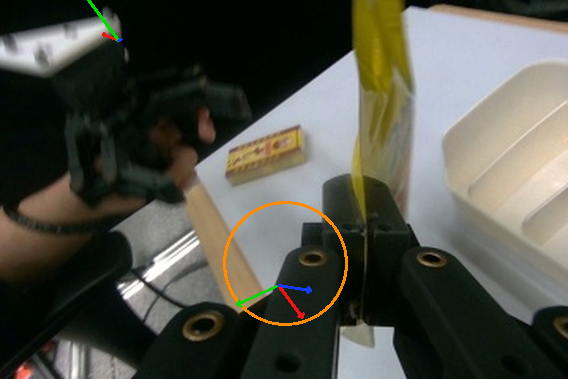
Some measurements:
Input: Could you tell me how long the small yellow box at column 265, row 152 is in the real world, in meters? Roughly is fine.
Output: approx. 0.12m
